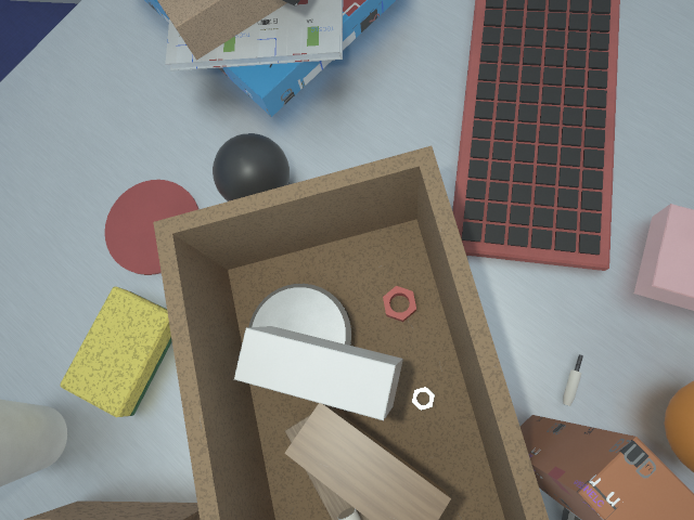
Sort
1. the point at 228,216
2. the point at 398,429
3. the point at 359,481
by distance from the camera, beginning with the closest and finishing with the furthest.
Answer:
1. the point at 359,481
2. the point at 228,216
3. the point at 398,429

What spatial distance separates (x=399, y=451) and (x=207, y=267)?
214 mm

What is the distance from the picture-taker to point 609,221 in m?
0.444

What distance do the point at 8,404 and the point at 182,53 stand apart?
330 mm

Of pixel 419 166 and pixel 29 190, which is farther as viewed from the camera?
pixel 29 190

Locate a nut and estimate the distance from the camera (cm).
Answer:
(399, 293), 44.7 cm

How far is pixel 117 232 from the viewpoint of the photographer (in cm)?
50.3

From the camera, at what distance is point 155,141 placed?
0.526 metres

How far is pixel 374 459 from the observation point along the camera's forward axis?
34.3 centimetres

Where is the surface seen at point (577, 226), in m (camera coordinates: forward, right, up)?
(0.445, 0.192, 0.028)

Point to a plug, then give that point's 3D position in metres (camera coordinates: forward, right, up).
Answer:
(573, 382), at (0.422, 0.179, -0.097)

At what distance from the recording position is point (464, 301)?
1.103 feet

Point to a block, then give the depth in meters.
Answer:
(319, 371), 0.356 meters

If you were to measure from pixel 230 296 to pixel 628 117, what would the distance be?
15.27 inches

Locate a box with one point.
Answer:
(603, 473)

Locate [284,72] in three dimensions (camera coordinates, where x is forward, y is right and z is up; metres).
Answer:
(0.487, -0.057, 0.171)

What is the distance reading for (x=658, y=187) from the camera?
1.507 ft

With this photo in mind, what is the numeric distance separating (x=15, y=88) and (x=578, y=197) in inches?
22.34

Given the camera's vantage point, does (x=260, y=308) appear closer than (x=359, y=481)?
No

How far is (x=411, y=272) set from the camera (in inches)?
18.24

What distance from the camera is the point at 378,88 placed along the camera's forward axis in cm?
51.2
